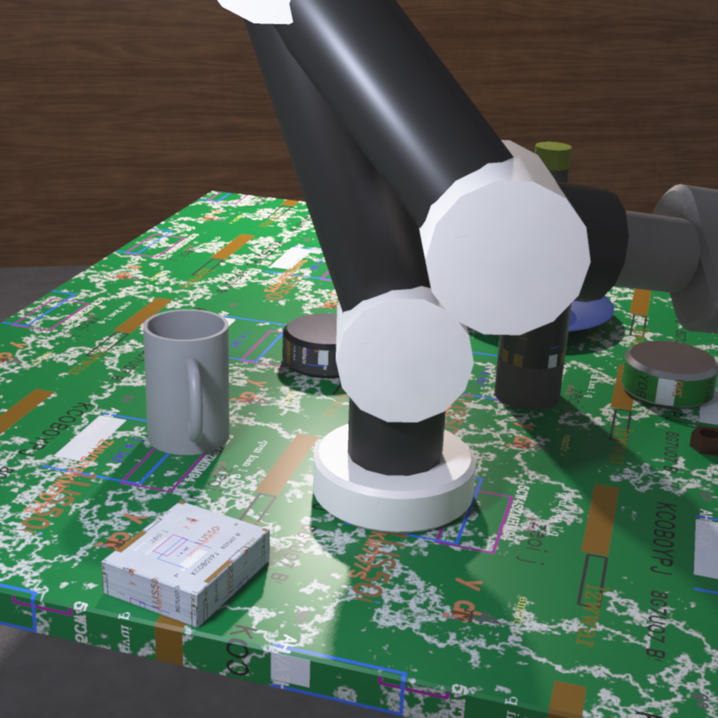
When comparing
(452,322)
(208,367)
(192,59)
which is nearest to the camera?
(452,322)

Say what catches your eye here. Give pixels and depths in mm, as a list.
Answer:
- can (670, 375): 1014 mm
- box (186, 563): 732 mm

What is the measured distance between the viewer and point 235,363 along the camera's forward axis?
108.4 cm

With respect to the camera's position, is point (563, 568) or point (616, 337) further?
point (616, 337)

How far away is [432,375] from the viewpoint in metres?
0.778

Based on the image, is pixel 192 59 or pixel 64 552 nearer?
pixel 64 552

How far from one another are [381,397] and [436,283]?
0.503 feet

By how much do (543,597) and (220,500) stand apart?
252 millimetres

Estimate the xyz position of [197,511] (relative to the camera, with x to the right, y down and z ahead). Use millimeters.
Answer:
(-112, 106, 790)

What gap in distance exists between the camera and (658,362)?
1036mm

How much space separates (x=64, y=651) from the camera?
1.880 meters

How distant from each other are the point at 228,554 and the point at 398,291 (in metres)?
0.208

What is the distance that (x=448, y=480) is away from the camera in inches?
32.42

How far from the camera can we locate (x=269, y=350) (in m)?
1.116

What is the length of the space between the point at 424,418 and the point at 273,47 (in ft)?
0.882

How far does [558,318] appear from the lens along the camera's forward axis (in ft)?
3.235

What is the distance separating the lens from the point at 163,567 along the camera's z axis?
2.383ft

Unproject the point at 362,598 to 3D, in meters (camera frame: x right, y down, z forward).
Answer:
(0.003, 0.157, 0.747)
